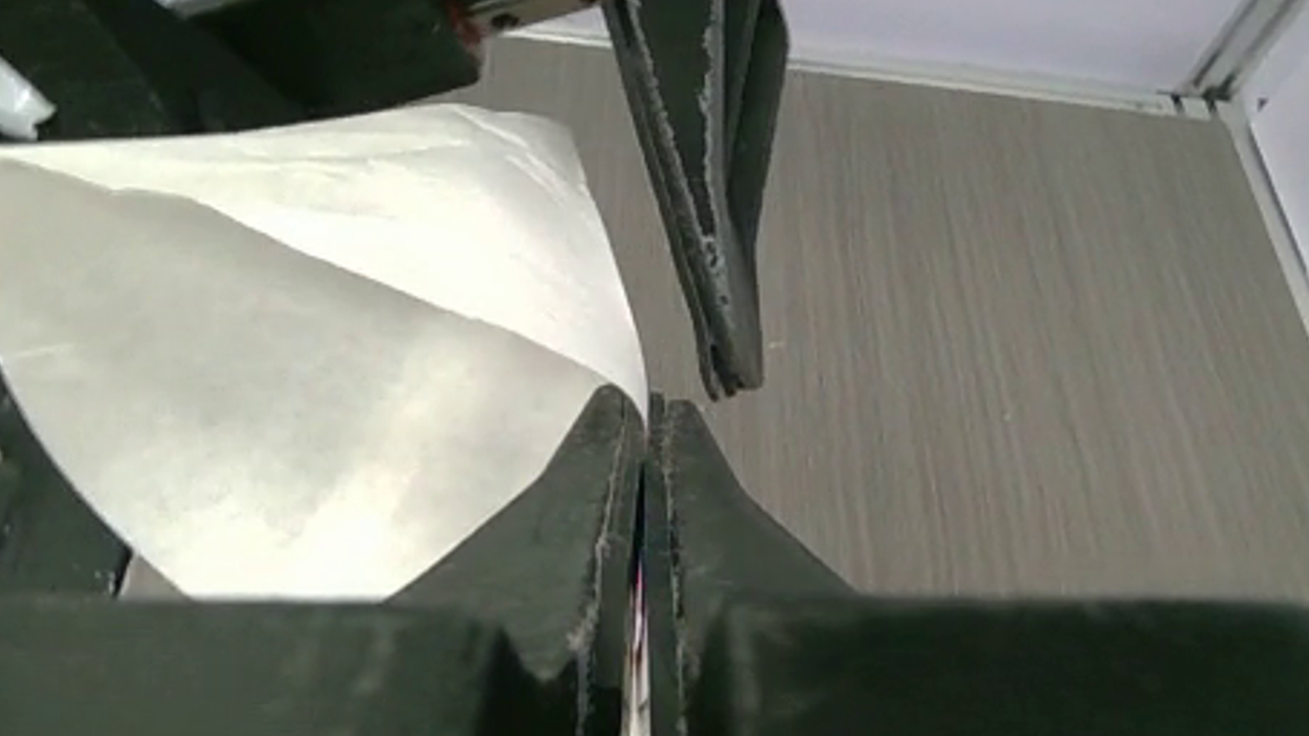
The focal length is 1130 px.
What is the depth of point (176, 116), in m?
0.191
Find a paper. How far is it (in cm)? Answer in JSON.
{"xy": [297, 349], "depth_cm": 17.0}
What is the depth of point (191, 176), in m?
0.159
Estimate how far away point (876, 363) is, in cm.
68.5
